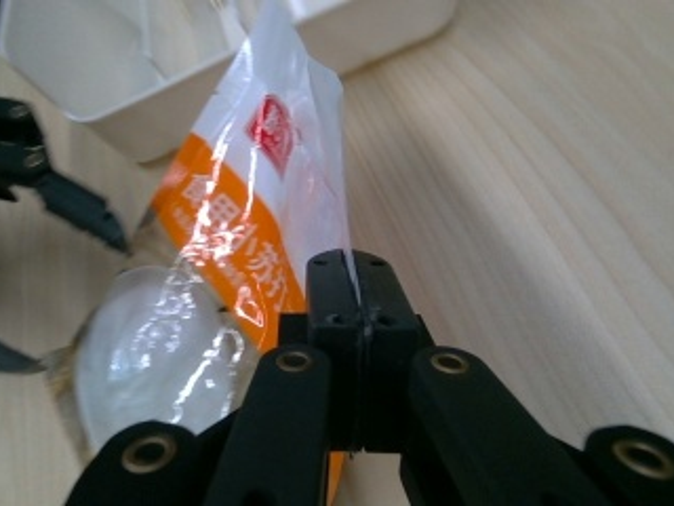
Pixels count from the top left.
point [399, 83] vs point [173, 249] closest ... point [173, 249]
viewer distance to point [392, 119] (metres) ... 0.245
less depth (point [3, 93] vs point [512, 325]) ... point [512, 325]
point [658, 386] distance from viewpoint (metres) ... 0.164
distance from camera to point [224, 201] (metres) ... 0.171
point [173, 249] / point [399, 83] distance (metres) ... 0.155
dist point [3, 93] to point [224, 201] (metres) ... 0.333
